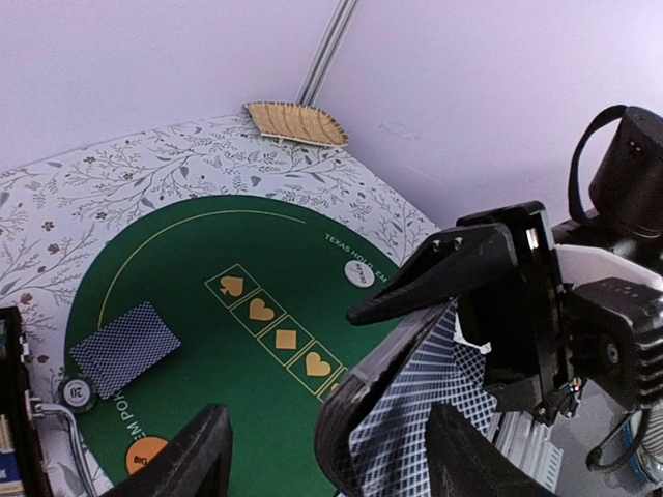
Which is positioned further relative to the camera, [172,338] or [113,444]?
[172,338]

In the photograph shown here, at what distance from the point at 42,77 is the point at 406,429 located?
53.6cm

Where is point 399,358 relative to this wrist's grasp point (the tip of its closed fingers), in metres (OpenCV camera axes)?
(0.022, -0.016, 0.012)

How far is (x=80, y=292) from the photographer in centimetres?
31.2

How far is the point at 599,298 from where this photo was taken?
91 mm

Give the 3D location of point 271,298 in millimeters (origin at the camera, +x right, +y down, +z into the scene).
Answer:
(-68, 66, 417)

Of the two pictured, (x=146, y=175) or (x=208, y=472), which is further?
(x=146, y=175)

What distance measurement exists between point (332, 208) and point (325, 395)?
0.33 meters

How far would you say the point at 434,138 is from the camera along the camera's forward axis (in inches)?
27.72

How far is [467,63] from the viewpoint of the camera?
596mm

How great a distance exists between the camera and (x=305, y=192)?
599 millimetres

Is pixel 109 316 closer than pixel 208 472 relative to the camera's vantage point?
No

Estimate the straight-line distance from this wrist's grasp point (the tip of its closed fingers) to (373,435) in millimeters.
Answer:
15

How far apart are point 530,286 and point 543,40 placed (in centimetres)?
60.3

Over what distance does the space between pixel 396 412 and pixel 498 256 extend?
0.258 feet

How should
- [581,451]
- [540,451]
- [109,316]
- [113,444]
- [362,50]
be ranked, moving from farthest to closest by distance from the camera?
1. [362,50]
2. [581,451]
3. [540,451]
4. [109,316]
5. [113,444]

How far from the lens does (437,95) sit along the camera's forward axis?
66.1cm

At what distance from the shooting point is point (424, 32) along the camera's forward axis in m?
0.62

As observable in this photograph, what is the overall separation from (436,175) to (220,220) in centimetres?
47.8

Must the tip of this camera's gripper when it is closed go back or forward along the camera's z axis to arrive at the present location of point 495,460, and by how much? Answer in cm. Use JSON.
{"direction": "back", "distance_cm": 3.3}

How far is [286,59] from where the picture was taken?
2.261 ft

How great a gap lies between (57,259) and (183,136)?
13.02 inches

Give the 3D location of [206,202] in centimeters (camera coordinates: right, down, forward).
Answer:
(-17.5, -5.9, 48.4)

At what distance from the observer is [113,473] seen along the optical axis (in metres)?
0.21

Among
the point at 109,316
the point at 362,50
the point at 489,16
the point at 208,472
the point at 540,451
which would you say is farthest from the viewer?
the point at 362,50

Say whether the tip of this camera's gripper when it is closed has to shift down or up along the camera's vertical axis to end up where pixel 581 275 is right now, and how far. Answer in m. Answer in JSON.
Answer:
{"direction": "up", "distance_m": 0.038}

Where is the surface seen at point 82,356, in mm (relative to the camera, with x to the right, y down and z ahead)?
(-234, 107, 268)
